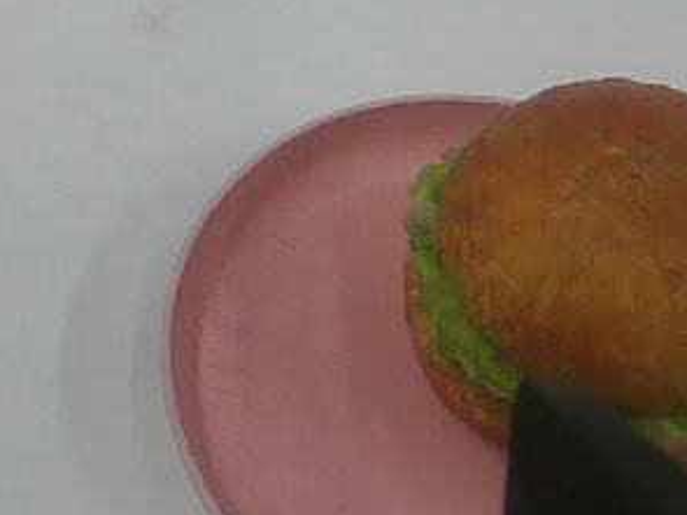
Of the surface at (98, 43) and the surface at (462, 369), the one with the larger depth is the surface at (98, 43).
The picture puts the pink plate at pixel (303, 411) at a depth of 380 millimetres.
The pink plate at pixel (303, 411) and the surface at (462, 369) sit about 56 millimetres from each other.
